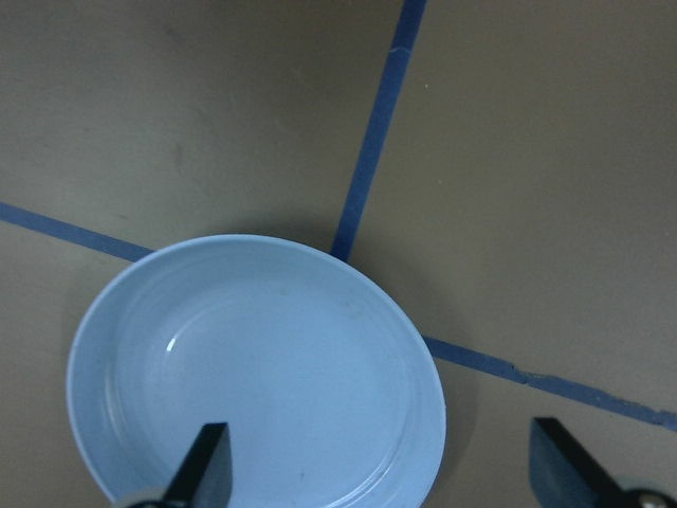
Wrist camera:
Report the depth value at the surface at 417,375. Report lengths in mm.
About 244 millimeters
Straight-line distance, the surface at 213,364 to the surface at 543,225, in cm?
About 18.5 centimeters
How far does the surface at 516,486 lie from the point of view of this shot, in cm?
About 27.1 centimeters
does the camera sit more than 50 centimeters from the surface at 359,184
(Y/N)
N
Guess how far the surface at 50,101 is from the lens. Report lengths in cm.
About 24.8 centimeters
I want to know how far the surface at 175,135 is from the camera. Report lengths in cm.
About 24.6 centimeters
